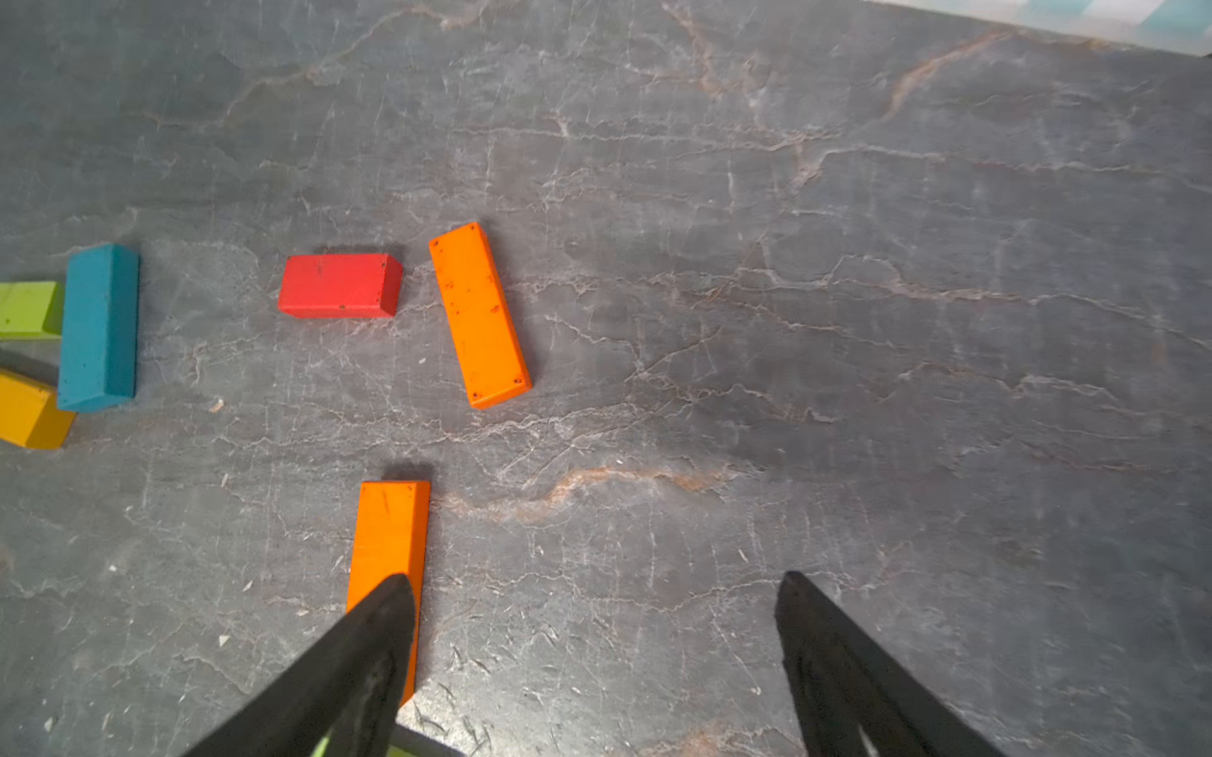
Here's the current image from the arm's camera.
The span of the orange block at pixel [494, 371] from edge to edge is 1.2 inches.
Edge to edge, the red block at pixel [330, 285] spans 1.3 inches.
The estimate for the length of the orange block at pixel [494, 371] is 3.7 inches.
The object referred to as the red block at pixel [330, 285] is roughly 2.6 inches long.
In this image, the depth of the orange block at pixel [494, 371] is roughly 8.3 inches.
